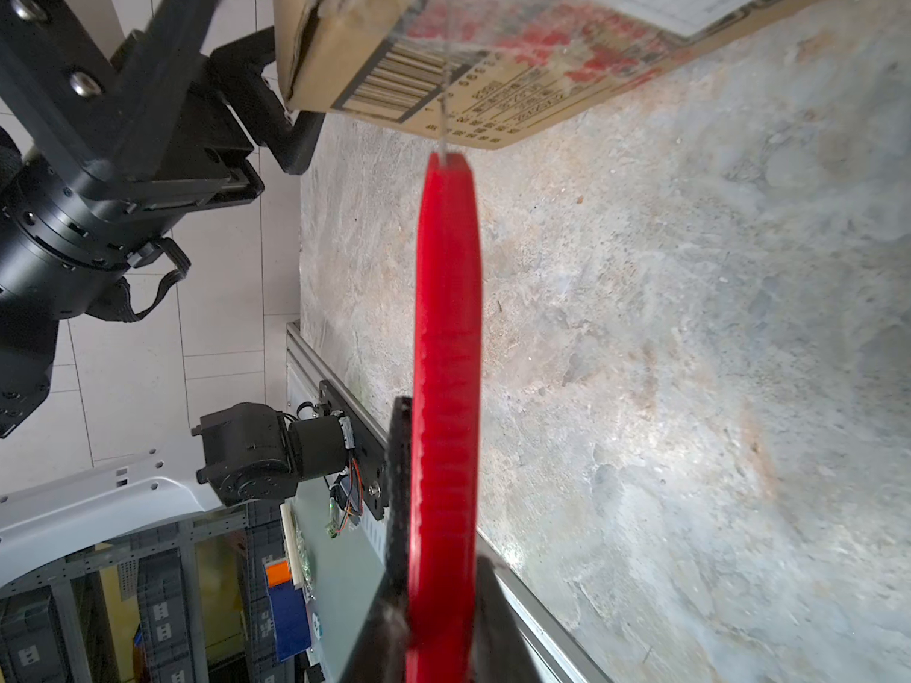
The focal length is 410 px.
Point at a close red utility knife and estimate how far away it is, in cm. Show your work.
Position in the image: (446, 408)
Opposite edges: (412, 417), (478, 419)
Span in pixels = sqrt((478 - 412)^2 + (419 - 417)^2) = 66 px
Physical span ≈ 1.1 cm
Distance = focal length * physical span / span in pixels = 410 * 1.1 / 66 = 6.8 cm
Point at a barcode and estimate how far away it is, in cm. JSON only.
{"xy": [397, 84], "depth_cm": 14.7}
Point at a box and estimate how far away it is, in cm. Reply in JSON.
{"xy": [546, 54], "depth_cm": 13.5}
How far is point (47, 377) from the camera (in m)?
0.224
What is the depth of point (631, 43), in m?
0.133
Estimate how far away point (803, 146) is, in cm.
12.8
